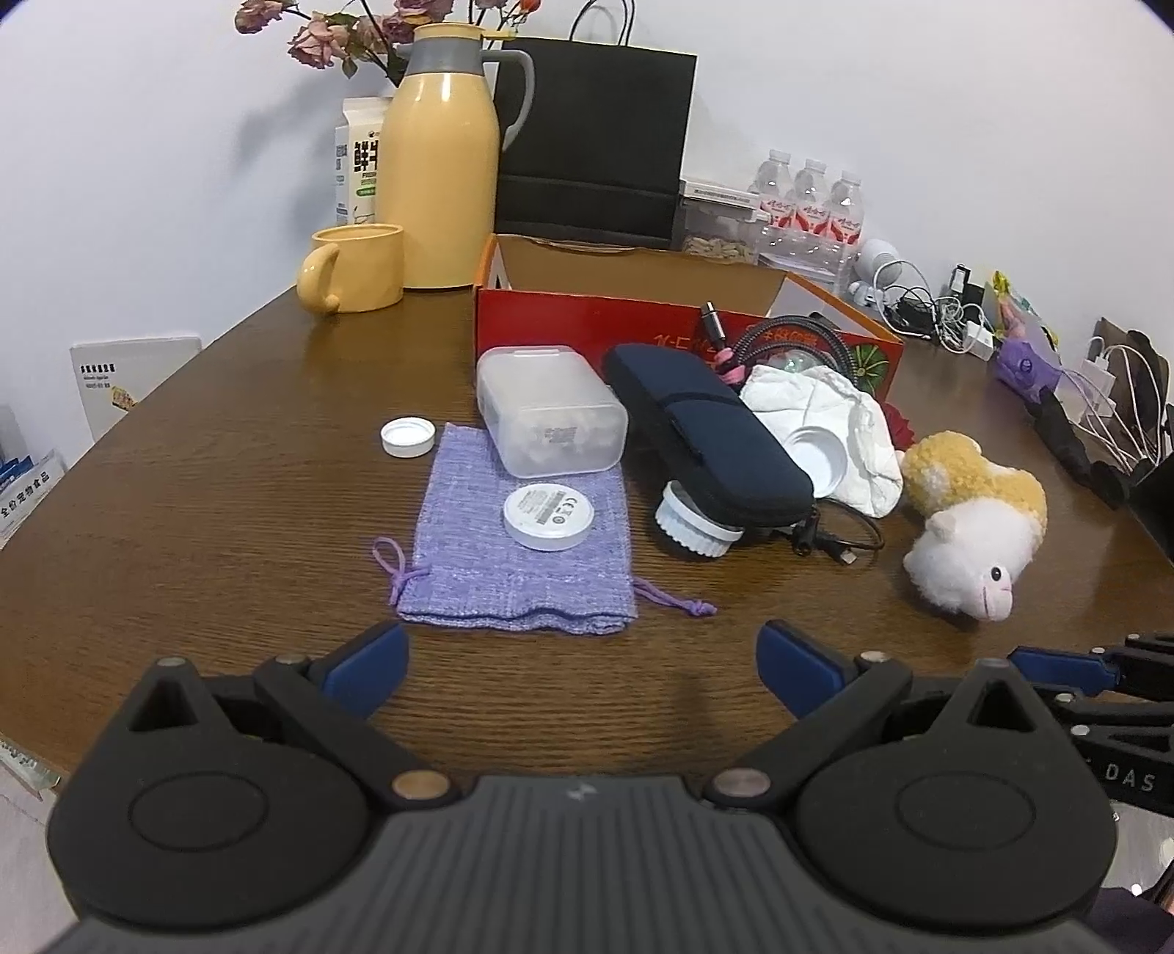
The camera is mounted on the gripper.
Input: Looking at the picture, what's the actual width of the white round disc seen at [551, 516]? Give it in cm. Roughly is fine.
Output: approximately 4 cm
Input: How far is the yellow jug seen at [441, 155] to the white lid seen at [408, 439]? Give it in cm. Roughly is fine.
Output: approximately 38 cm
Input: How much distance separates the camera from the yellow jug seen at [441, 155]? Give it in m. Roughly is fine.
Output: approximately 0.48 m
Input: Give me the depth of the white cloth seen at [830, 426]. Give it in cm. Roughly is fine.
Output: approximately 31 cm
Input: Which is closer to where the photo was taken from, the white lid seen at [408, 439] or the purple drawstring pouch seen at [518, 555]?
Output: the purple drawstring pouch
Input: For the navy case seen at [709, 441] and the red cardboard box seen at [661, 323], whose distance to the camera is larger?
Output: the red cardboard box
